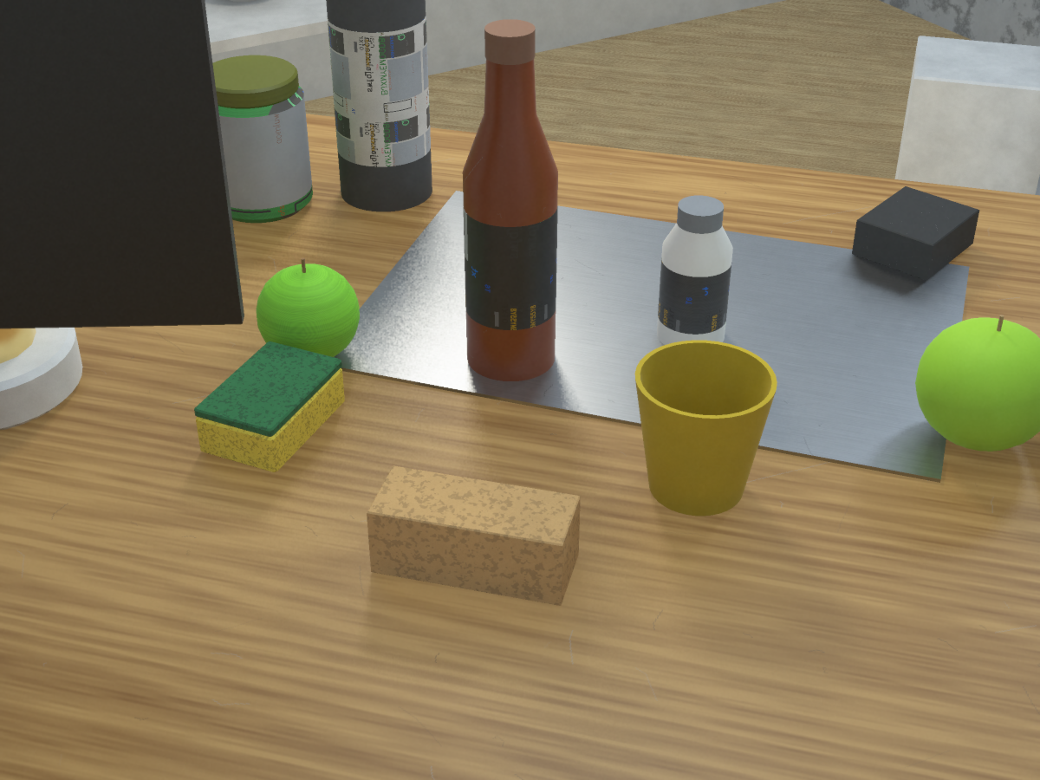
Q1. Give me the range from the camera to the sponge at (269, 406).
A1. 866 millimetres.

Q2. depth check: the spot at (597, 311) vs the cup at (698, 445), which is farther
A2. The spot at (597, 311).

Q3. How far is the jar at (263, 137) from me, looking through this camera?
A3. 1092 millimetres.

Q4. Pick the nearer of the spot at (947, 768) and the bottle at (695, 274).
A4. The spot at (947, 768).

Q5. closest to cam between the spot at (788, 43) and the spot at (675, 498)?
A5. The spot at (675, 498).

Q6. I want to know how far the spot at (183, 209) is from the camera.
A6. 703 millimetres.

